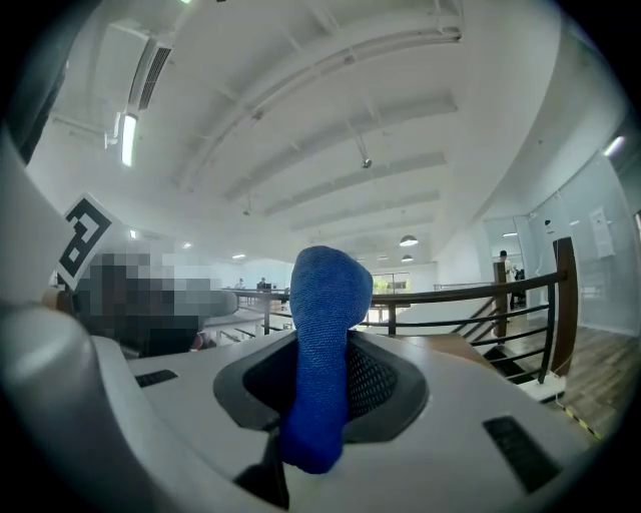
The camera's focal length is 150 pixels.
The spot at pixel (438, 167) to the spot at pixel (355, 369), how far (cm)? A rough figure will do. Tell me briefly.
Looks like 425 cm.
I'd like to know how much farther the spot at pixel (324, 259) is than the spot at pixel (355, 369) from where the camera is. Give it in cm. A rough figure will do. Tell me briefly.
4 cm more distance.
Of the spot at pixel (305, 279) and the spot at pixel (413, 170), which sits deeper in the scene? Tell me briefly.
The farther one is the spot at pixel (413, 170).
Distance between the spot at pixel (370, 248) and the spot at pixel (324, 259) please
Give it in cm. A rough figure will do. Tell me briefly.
About 663 cm, straight-line.
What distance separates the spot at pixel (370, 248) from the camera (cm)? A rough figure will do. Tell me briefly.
Somewhere near 639 cm.
